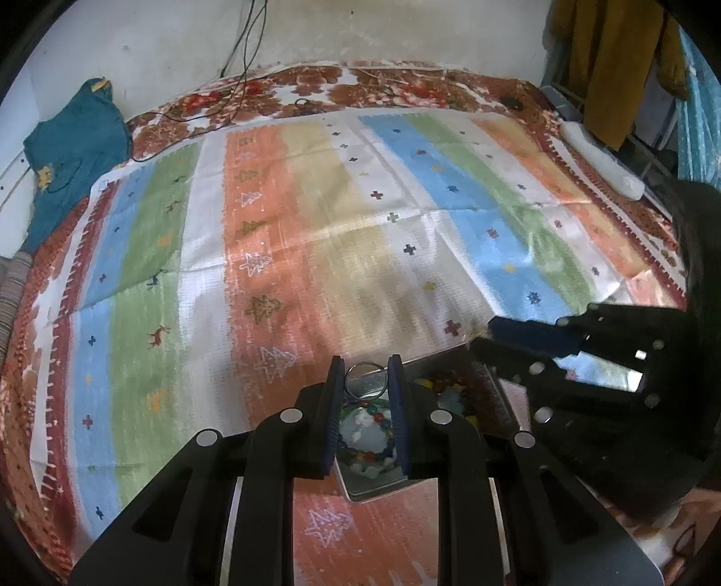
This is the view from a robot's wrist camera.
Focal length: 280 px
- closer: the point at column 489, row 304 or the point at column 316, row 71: point at column 489, row 304
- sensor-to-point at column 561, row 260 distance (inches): 14.7
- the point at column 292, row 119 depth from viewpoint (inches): 21.7
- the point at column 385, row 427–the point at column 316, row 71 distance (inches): 37.2
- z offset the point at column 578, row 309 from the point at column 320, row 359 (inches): 2.1
